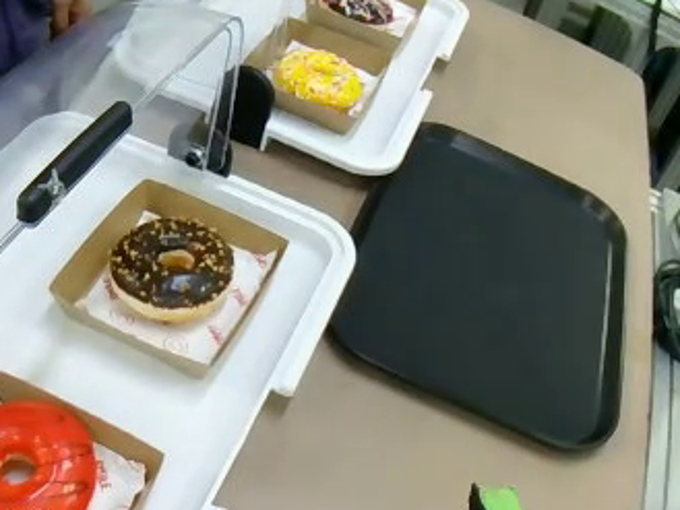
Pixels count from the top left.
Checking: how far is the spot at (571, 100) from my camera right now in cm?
94.7 cm

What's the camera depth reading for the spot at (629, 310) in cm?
69.1 cm

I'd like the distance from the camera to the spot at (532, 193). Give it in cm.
77.4 cm

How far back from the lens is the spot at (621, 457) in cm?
56.6 cm

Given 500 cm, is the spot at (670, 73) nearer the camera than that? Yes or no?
yes

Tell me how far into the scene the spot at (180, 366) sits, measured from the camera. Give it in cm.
49.7 cm

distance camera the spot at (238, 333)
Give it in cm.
53.4 cm

